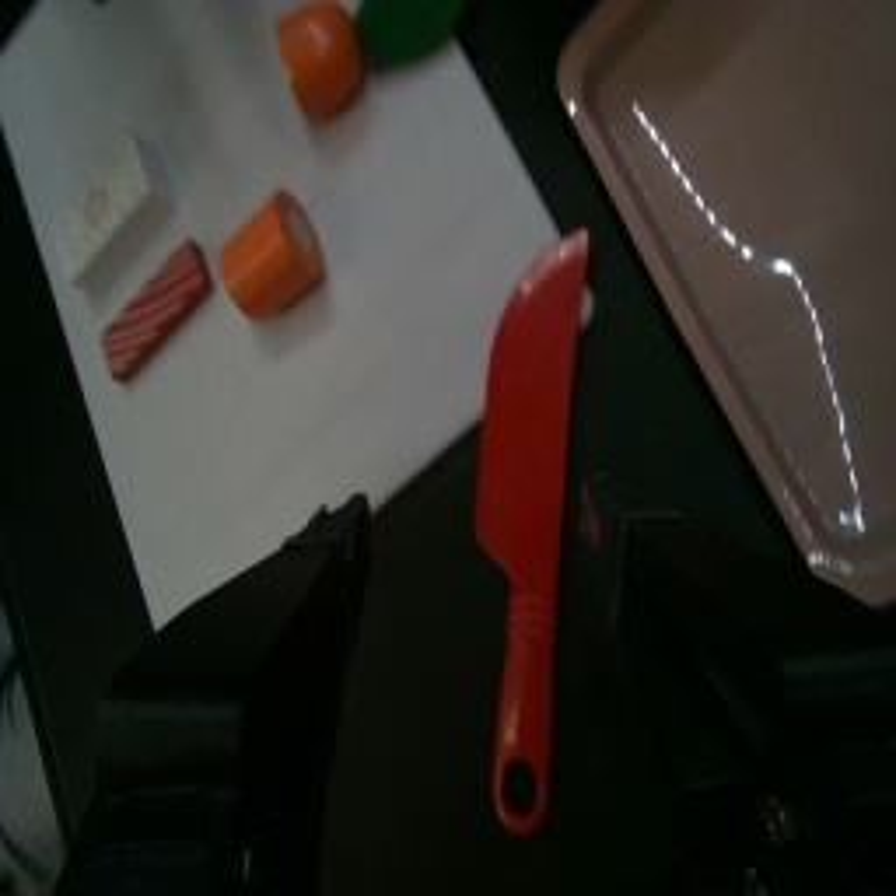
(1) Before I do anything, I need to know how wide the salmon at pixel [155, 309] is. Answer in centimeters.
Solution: Something like 2.9 centimeters.
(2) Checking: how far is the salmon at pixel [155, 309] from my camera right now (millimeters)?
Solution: 320 millimeters, roughly.
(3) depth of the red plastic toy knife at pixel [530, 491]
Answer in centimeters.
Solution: Depth: 24.7 centimeters.
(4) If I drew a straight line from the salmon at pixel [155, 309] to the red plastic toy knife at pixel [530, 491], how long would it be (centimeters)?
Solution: Roughly 23.3 centimeters in a straight line.
